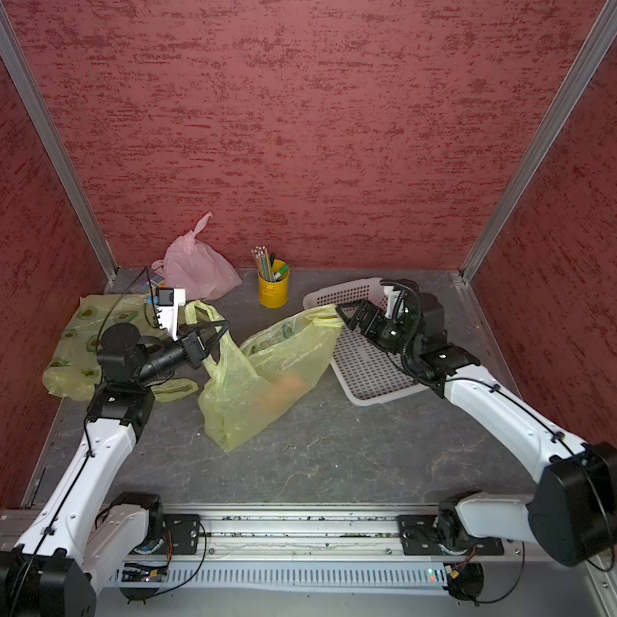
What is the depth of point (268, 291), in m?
1.072
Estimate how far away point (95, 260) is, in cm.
117.3
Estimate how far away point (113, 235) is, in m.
1.170
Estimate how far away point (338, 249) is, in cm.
119.4
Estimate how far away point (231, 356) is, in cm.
71.3
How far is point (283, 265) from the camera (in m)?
1.094
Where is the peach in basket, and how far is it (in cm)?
(269, 399), 77.1 cm
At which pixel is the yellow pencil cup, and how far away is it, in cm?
(270, 293), 107.8 cm
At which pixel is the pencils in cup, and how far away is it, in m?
(269, 267), 1.058 m
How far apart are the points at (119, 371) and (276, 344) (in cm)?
34.3
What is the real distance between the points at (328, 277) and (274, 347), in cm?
49.4
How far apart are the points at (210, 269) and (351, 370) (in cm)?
48.0
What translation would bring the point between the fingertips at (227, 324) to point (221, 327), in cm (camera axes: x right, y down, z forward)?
-1.1, 0.5, -0.6
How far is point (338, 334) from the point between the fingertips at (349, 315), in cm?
5.4
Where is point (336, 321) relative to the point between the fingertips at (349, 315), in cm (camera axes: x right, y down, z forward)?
-3.9, 1.0, -5.5
